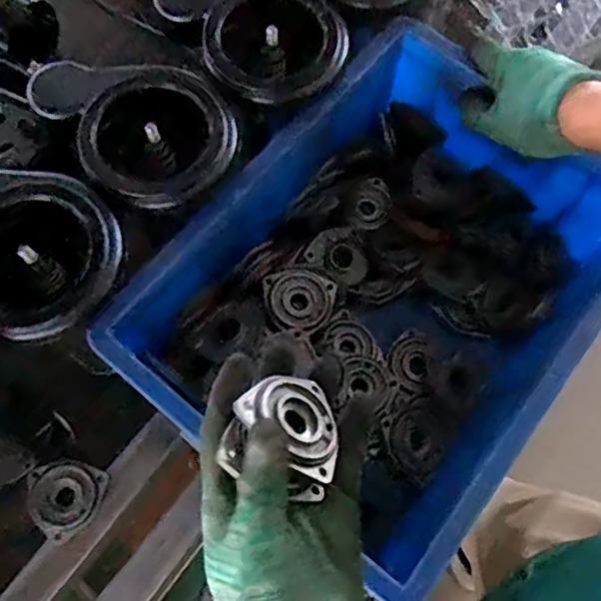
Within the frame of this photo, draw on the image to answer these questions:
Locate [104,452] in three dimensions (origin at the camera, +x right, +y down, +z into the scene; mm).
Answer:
(-183, 142, 557)

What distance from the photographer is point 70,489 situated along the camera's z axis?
1.705 ft

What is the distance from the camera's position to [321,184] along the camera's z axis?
1.869 ft

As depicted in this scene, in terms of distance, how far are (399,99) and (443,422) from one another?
0.305m

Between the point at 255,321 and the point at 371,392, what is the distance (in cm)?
12.3

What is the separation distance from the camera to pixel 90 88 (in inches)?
18.18

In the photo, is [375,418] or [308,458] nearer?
[308,458]

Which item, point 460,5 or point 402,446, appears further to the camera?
point 460,5

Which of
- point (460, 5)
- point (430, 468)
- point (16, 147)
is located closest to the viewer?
point (430, 468)

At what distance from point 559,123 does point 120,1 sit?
457mm

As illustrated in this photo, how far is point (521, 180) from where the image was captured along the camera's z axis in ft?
1.824

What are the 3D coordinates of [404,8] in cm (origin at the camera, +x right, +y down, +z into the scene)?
(9.0, -25.1, 51.4)

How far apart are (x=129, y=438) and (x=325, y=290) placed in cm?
23.5

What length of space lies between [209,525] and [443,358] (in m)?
0.312

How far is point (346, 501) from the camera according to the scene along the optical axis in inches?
13.81

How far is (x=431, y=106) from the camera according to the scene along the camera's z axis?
559mm

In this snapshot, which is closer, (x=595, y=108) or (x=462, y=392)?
(x=595, y=108)

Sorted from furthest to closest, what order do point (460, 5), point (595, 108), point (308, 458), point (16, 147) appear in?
point (460, 5) > point (16, 147) > point (595, 108) > point (308, 458)

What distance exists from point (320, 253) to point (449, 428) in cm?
20.0

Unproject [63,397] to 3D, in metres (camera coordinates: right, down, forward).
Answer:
(-0.218, 0.090, 0.549)

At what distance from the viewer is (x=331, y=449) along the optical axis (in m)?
0.349

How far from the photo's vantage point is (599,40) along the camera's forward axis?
27.42 inches

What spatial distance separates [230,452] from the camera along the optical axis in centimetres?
33.1
